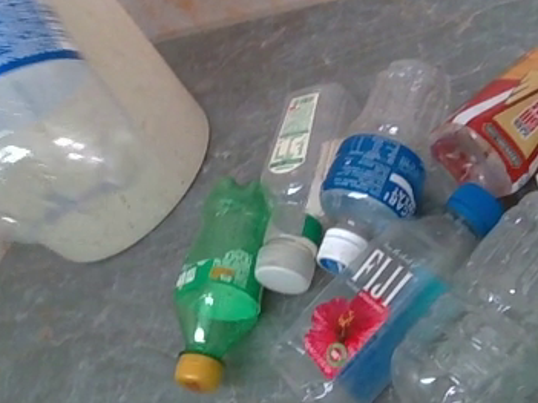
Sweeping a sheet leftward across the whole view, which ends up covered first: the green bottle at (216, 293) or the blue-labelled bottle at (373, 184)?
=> the blue-labelled bottle
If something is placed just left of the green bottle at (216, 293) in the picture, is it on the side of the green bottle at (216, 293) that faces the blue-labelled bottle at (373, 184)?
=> no
